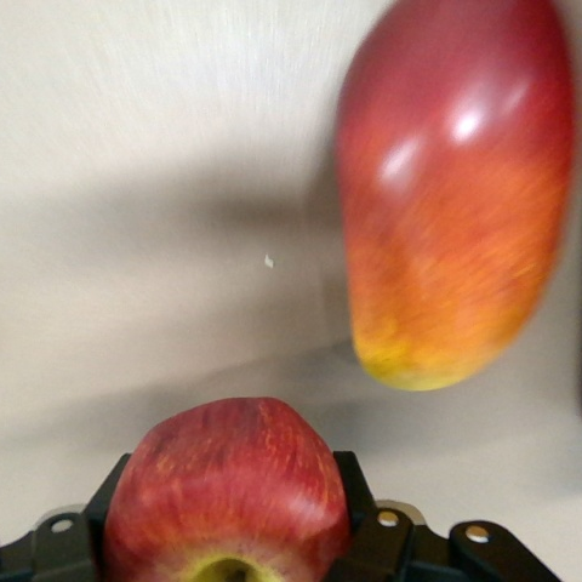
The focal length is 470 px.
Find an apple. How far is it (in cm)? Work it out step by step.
Location: (229, 496)
Opposite edges: (115, 489), (343, 489)
Size in the image = 343 − 115 = 228 px
True size ≈ 5.9 cm
Depth = focal length × true size ÷ size in the image = 470 × 5.9 ÷ 228 = 12.2 cm
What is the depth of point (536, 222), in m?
0.11
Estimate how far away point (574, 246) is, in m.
0.18
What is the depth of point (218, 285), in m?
0.17
